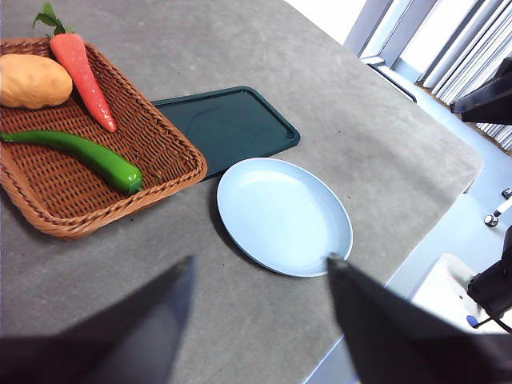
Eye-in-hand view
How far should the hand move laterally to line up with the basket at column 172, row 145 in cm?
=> Left 11.2cm.
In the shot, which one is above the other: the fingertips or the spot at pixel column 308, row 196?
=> The spot at pixel column 308, row 196.
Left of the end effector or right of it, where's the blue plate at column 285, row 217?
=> Right.
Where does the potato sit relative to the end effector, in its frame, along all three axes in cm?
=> Left 26.7cm, up 4.7cm and forward 32.6cm.
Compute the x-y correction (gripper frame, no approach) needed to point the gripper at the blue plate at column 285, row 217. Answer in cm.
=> Right 3.3cm and down 14.1cm.
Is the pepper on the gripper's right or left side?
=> Left.
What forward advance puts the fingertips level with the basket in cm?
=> 33.1cm.
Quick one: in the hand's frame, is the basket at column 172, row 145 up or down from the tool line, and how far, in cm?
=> Down 3.2cm.
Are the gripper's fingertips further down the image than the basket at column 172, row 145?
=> Yes.
